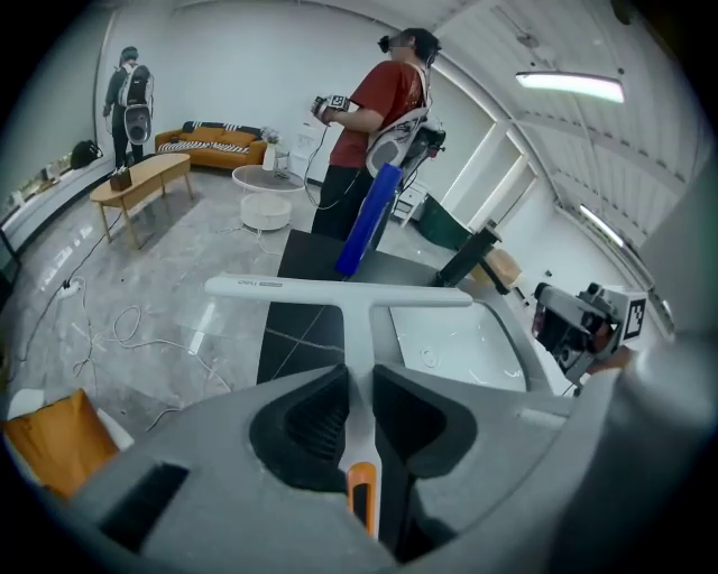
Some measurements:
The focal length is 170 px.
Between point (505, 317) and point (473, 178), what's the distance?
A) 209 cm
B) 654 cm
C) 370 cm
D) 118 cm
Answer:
C) 370 cm
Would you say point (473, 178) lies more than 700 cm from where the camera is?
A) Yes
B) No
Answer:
B) No
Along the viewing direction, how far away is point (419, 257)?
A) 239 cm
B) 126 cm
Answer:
A) 239 cm
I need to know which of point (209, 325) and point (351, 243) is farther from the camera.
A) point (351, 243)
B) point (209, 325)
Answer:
B) point (209, 325)
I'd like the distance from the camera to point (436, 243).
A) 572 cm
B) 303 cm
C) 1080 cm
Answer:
B) 303 cm
